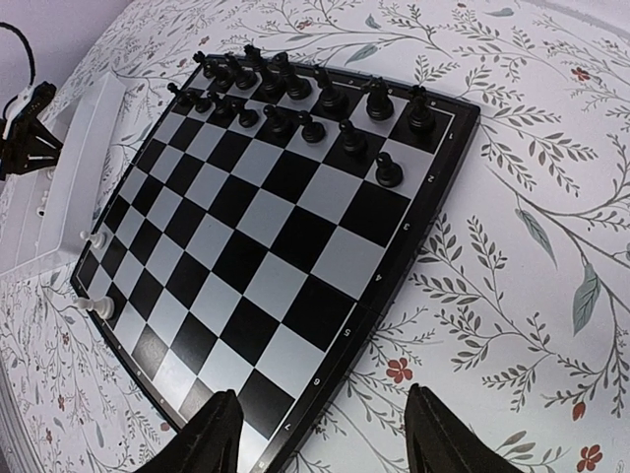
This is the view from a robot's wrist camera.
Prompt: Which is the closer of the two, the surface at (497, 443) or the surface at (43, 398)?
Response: the surface at (497, 443)

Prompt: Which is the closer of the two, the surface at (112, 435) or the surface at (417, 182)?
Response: the surface at (417, 182)

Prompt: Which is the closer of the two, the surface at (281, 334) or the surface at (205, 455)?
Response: the surface at (205, 455)

